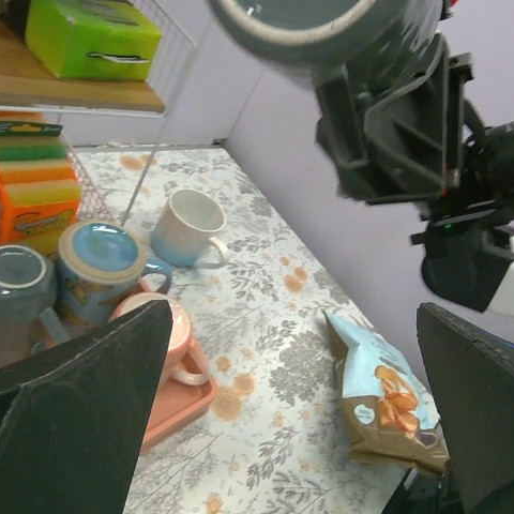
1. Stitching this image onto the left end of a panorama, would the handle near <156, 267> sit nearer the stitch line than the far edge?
No.
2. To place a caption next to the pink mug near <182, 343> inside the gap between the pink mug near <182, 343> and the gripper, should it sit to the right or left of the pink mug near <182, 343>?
Right.
